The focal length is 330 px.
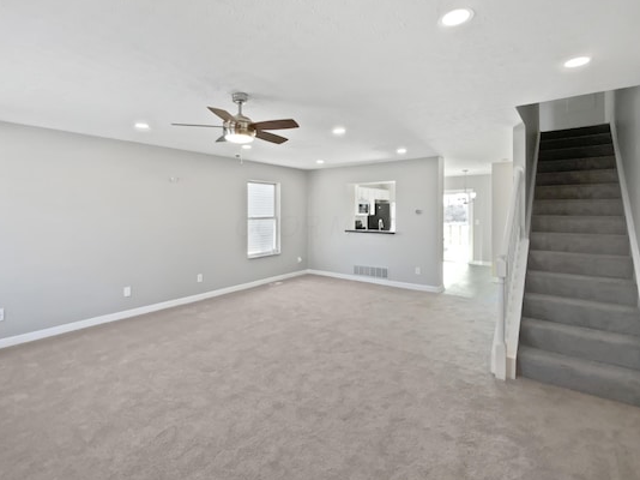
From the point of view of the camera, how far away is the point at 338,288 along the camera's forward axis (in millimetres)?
6352

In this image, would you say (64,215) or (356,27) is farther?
(64,215)

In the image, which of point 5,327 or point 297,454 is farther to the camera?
point 5,327

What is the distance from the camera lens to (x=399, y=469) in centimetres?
194

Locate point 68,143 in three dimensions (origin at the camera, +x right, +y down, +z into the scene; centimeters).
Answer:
(-309, -119, 395)

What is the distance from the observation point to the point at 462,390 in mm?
2777

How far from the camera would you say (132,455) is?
6.66 feet

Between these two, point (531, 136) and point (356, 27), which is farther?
point (531, 136)

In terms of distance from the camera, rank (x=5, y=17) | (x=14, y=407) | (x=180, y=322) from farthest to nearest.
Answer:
(x=180, y=322) > (x=14, y=407) > (x=5, y=17)

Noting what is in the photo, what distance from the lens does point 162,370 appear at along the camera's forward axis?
310 centimetres

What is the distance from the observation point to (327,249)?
7.51 metres

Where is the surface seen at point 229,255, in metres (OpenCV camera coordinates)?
(-1.65, 0.26, 6.00)

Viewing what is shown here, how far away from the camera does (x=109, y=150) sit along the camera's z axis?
4.31 m

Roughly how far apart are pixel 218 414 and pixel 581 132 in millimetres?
5944

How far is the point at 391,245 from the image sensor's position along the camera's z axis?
21.7ft

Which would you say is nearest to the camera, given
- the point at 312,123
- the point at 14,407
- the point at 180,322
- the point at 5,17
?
the point at 5,17

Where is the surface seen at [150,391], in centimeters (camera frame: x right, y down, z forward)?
(-139, 123, 273)

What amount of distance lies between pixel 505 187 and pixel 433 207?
2.19 metres

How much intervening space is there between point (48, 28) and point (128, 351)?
9.76 feet

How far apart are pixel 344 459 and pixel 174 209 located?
14.0 feet

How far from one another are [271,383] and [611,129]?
5.38 meters

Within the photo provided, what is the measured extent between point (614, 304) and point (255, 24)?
366 centimetres

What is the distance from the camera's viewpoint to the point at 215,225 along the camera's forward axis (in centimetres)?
570
